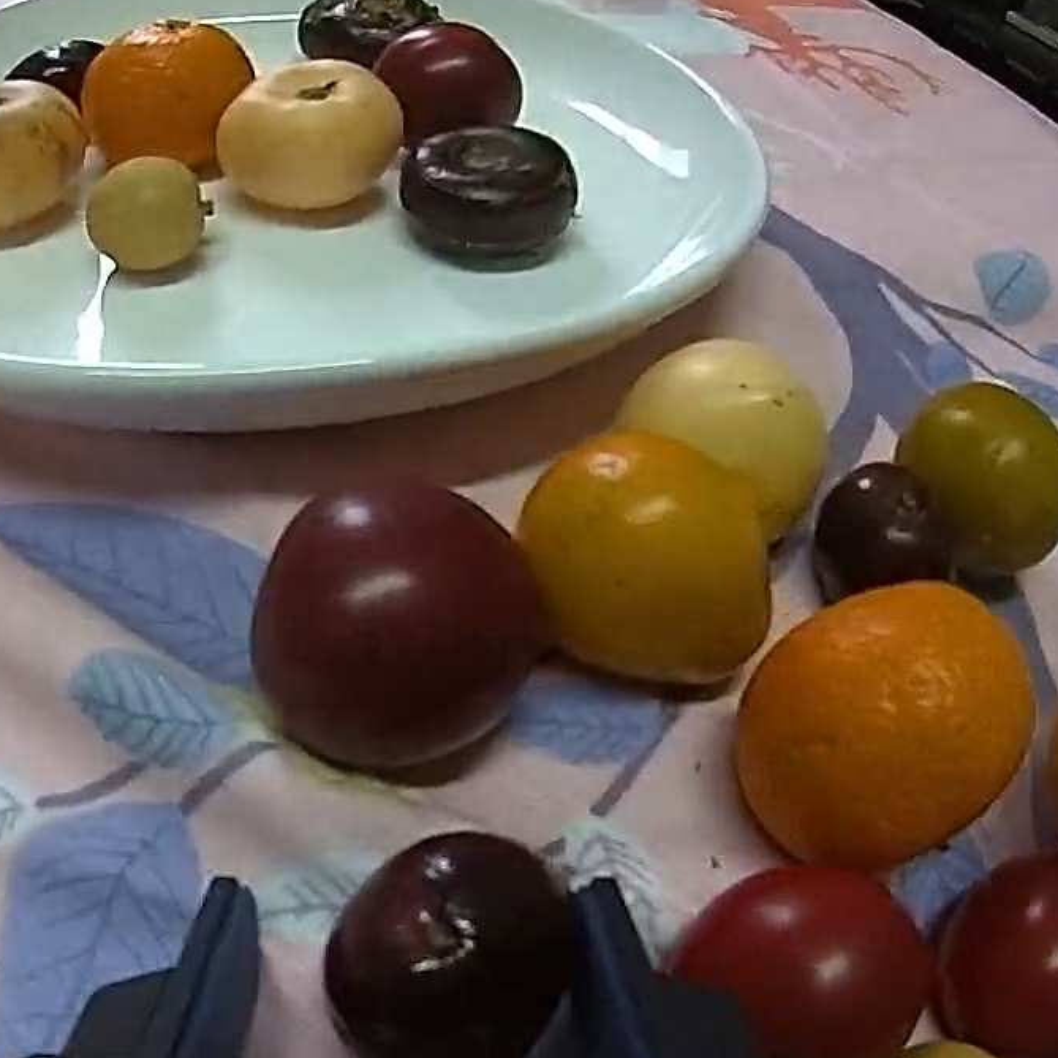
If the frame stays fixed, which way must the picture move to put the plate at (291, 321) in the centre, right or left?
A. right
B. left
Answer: A
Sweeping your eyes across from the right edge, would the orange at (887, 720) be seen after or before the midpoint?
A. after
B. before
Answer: B
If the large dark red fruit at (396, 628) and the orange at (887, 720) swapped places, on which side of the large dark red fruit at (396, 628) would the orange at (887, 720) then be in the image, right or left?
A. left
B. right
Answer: A
